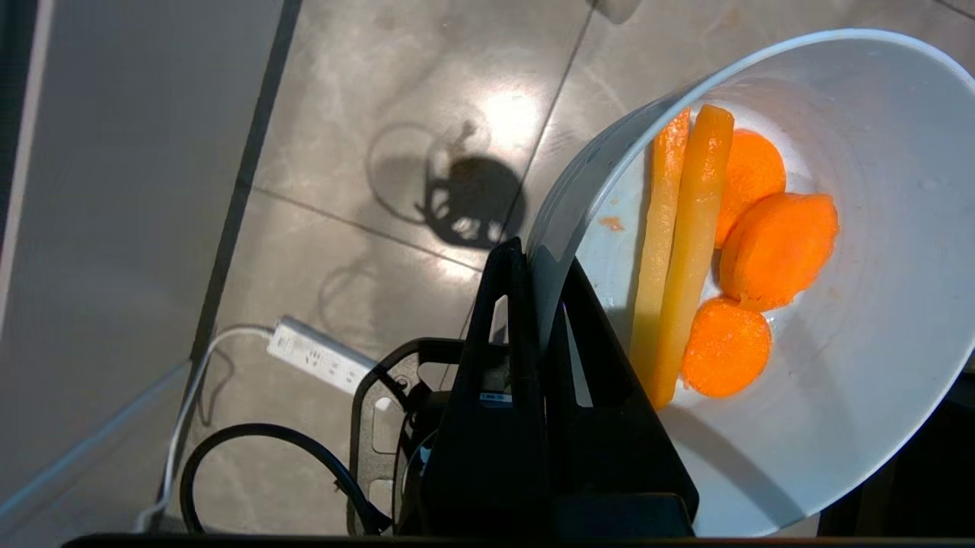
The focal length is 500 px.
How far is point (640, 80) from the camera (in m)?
0.706
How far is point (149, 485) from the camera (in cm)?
69.6
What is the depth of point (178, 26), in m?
0.408
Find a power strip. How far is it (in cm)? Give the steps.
Location: (302, 347)
Opposite edges: (311, 374), (329, 337)
Size in pixels = sqrt((329 - 311)^2 + (374 - 337)^2) = 41 px
Actual size ≈ 6.3 cm
Depth = focal length * actual size / size in pixels = 500 * 6.3 / 41 = 76.8 cm
